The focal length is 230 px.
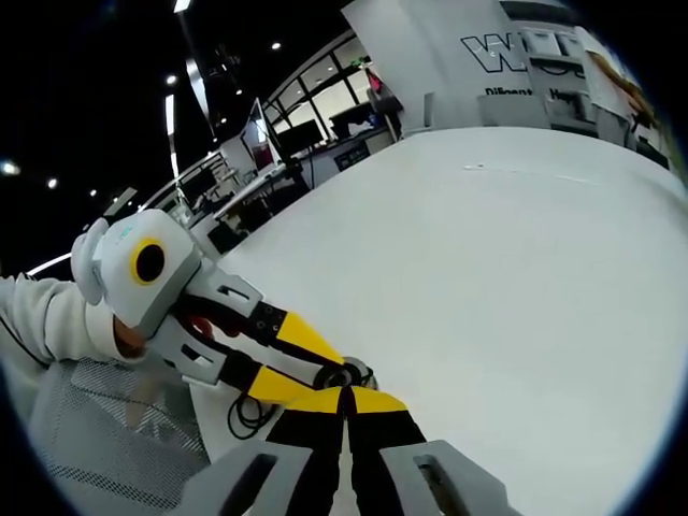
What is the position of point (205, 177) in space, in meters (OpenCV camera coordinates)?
(-1.899, -1.294, 2.439)

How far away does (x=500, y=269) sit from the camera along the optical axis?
164 millimetres

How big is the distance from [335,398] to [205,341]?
0.096m

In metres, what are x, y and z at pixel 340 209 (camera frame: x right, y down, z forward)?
(-0.013, -0.121, 0.413)

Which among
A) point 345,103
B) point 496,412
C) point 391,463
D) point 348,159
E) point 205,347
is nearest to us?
point 391,463

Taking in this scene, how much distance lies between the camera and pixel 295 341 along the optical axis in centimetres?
13.4

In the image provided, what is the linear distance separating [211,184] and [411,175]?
9.998ft

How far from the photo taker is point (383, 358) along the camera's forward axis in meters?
0.156

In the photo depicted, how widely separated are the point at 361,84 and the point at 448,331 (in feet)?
11.221

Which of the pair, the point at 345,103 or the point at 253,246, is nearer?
the point at 253,246

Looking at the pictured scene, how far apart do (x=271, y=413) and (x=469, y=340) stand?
16.0 cm

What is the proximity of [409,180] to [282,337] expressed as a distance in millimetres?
377

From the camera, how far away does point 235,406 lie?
167mm

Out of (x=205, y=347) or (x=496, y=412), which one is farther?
(x=205, y=347)

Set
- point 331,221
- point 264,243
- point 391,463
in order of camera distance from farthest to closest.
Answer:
point 264,243 → point 331,221 → point 391,463

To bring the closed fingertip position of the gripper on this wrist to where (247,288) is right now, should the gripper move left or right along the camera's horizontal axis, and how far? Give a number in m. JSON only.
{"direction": "left", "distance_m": 0.073}

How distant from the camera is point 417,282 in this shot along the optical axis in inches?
7.78

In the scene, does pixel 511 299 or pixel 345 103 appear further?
pixel 345 103

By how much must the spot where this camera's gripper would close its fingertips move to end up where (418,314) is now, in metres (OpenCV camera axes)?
(0.052, -0.030, 0.046)

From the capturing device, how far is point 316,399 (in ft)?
0.279

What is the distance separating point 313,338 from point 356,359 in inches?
1.23

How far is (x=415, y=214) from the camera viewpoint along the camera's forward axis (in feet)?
0.943

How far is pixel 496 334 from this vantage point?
128mm

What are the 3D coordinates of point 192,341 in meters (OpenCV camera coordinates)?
(-0.100, 0.044, 0.119)

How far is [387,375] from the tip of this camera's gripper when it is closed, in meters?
0.032

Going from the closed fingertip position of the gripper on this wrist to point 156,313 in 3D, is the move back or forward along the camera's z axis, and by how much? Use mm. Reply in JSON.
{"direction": "back", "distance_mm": 20}

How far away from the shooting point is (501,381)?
105 millimetres
